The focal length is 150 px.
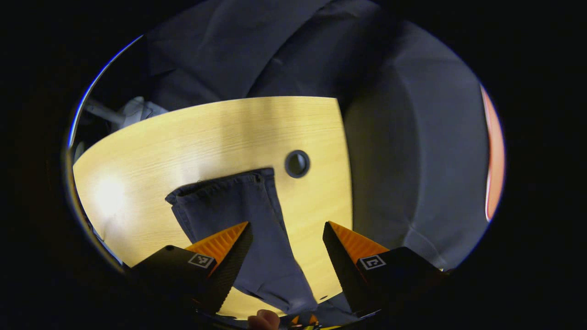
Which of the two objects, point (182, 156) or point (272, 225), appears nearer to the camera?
point (182, 156)

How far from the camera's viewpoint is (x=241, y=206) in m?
0.231

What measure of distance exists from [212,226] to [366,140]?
1.128 ft

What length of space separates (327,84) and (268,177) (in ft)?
0.976

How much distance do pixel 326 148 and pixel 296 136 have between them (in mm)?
78

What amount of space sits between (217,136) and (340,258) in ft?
0.788

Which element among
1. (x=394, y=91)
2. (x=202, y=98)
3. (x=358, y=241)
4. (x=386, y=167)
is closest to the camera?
(x=358, y=241)

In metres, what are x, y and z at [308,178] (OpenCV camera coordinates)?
(0.031, 0.024, 0.291)

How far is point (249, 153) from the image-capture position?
0.235 metres

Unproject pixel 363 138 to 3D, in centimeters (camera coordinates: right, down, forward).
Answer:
(14.6, -6.9, 27.5)

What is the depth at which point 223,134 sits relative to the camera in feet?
0.695

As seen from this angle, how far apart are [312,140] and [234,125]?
153 mm

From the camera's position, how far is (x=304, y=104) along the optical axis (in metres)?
0.273

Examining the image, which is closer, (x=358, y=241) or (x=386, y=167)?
(x=358, y=241)

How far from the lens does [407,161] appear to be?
0.192m

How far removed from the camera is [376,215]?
27.6 cm

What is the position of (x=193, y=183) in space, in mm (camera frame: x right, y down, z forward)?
(-160, 29, 195)

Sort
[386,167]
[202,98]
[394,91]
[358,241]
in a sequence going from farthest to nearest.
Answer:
[202,98]
[386,167]
[394,91]
[358,241]

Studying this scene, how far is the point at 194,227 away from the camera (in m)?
0.188

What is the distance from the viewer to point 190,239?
0.185 metres

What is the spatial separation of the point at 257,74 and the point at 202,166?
1.443ft

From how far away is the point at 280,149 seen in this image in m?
0.259
